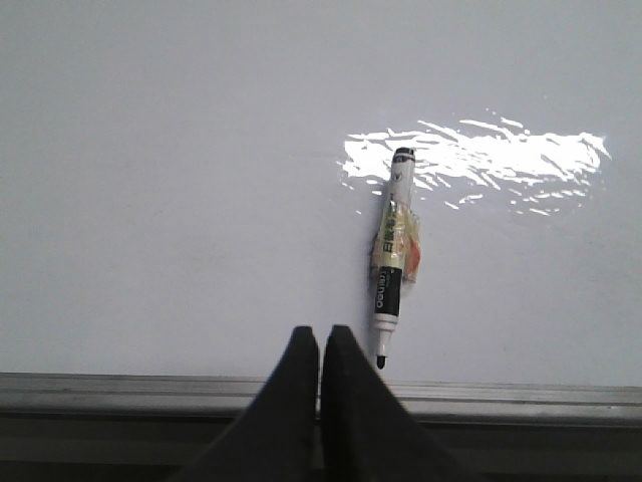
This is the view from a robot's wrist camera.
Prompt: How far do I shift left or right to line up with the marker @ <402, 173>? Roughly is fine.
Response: 5 centimeters to the right.

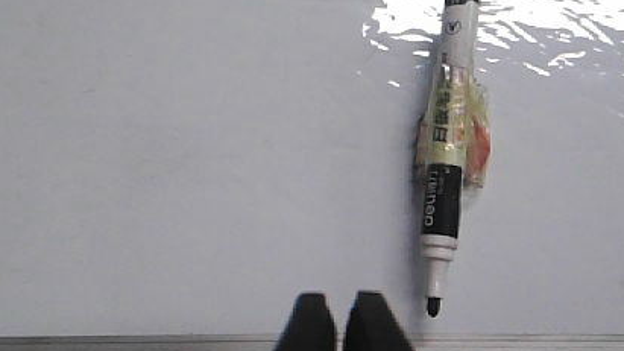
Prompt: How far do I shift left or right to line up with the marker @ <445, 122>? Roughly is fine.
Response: 4 centimeters to the right.

